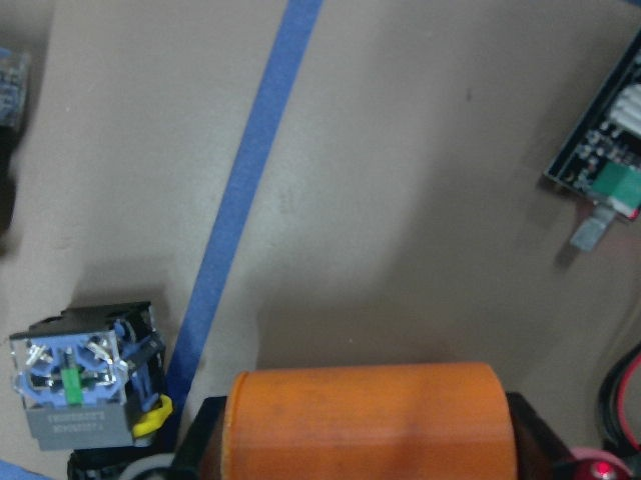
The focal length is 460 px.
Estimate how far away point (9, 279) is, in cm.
16.6
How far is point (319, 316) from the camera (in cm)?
16.4
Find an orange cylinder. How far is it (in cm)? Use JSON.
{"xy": [404, 422], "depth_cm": 12.7}
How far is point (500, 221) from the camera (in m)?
0.154
